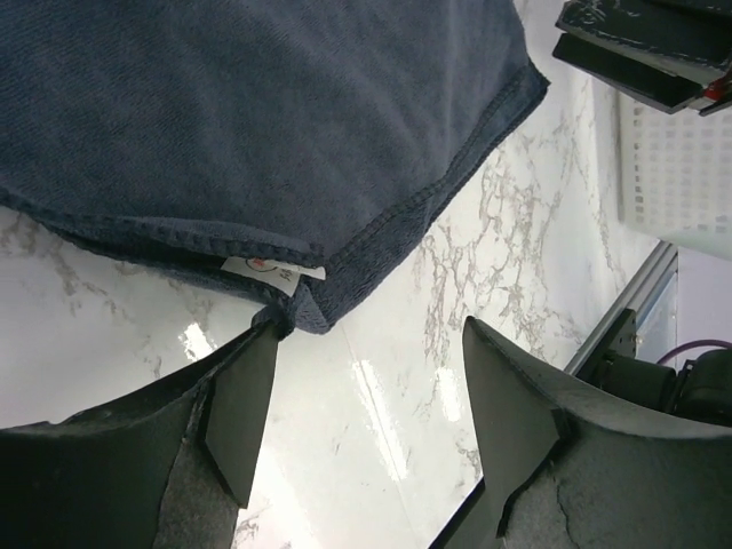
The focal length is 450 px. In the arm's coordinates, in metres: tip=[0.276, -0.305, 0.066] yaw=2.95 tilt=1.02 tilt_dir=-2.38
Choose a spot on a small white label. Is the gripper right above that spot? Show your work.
Small white label: pixel (257, 269)
Where the gripper would land: (297, 314)
Gap right in the image ≈ -0.019 m
Gap up in the image ≈ 0.021 m
Image right, in the arm's axes = (cos(yaw), sin(yaw)) = (cos(2.95), sin(2.95)) = (-0.982, 0.190)
Image up, in the arm's axes = (-sin(yaw), cos(yaw)) = (-0.190, -0.982)
Move = gap right * image right + gap up * image up = -0.019 * (-0.982, 0.190) + 0.021 * (-0.190, -0.982) = (0.015, -0.024) m
Target = tip + move = (0.276, -0.305) + (0.015, -0.024) = (0.291, -0.329) m
Distance to move = sqrt(0.015^2 + (-0.024)^2) = 0.028 m
Lined up (within 0.02 m)? 0.028 >= 0.02, so no
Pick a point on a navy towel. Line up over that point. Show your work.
Navy towel: pixel (184, 136)
Where the gripper would land: (297, 314)
Gap right in the image ≈ -0.039 m
Gap up in the image ≈ 0.066 m
Image right, in the arm's axes = (cos(yaw), sin(yaw)) = (cos(2.95), sin(2.95)) = (-0.982, 0.190)
Image up, in the arm's axes = (-sin(yaw), cos(yaw)) = (-0.190, -0.982)
Move = gap right * image right + gap up * image up = -0.039 * (-0.982, 0.190) + 0.066 * (-0.190, -0.982) = (0.026, -0.072) m
Target = tip + move = (0.276, -0.305) + (0.026, -0.072) = (0.302, -0.377) m
Distance to move = sqrt(0.026^2 + (-0.072)^2) = 0.077 m
Lined up already (within 0.02 m)? 0.077 >= 0.02, so no
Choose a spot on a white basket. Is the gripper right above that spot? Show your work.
White basket: pixel (677, 154)
Where the gripper would land: (297, 314)
Gap right in the image ≈ 0.370 m
Gap up in the image ≈ 0.095 m
Image right, in the arm's axes = (cos(yaw), sin(yaw)) = (cos(2.95), sin(2.95)) = (-0.982, 0.190)
Image up, in the arm's axes = (-sin(yaw), cos(yaw)) = (-0.190, -0.982)
Move = gap right * image right + gap up * image up = 0.370 * (-0.982, 0.190) + 0.095 * (-0.190, -0.982) = (-0.381, -0.023) m
Target = tip + move = (0.276, -0.305) + (-0.381, -0.023) = (-0.105, -0.328) m
Distance to move = sqrt((-0.381)^2 + (-0.023)^2) = 0.382 m
Lined up (within 0.02 m)? 0.382 >= 0.02, so no
